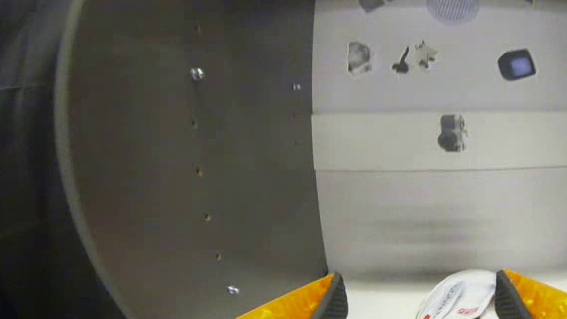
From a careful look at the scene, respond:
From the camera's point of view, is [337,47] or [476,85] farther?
[337,47]

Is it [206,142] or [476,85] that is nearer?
[206,142]

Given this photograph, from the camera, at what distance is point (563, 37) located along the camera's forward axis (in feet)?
0.792

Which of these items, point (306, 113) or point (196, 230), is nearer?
point (196, 230)

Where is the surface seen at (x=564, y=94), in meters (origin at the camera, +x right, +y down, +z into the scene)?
(0.303, -0.085, 0.252)

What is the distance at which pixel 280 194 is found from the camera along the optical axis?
0.304 metres

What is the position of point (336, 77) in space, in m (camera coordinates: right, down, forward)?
(0.058, -0.108, 0.364)

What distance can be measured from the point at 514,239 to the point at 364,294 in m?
0.198

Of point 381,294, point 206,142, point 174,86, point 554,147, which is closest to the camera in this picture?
point 174,86

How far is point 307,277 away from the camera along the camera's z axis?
0.344m

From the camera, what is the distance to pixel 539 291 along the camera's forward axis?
93 millimetres

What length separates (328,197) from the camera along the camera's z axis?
1.277ft

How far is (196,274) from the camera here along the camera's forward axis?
7.26 inches

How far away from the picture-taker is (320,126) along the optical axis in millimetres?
377

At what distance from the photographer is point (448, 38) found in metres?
0.305

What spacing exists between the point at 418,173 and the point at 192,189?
253 millimetres

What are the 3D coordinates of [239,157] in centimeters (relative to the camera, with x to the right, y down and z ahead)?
(-3.3, -0.2, 24.3)

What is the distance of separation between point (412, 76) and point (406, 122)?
60mm

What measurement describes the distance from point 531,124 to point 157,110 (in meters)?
0.354

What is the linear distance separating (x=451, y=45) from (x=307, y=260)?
12.67 inches

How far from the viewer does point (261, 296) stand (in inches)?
9.86

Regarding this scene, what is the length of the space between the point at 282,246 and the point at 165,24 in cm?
23.1

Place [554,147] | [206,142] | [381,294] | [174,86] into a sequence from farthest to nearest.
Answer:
[381,294] → [554,147] → [206,142] → [174,86]
